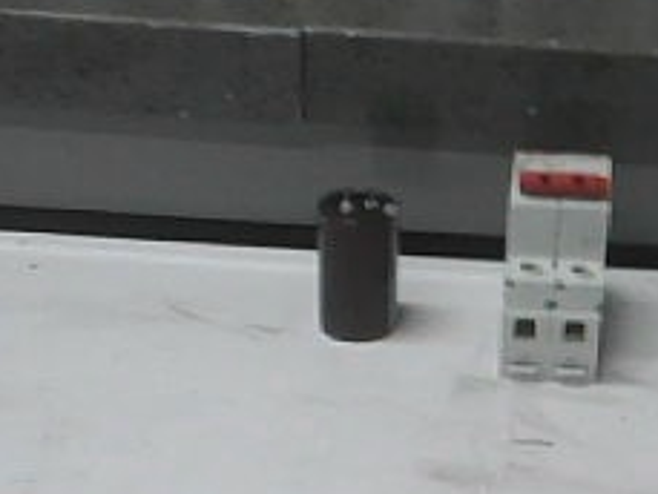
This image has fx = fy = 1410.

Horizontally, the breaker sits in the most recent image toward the right.
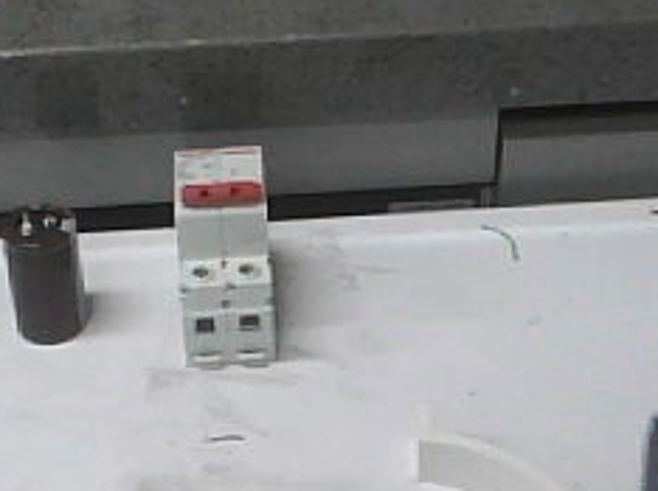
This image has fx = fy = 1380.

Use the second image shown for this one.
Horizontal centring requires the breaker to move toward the right.
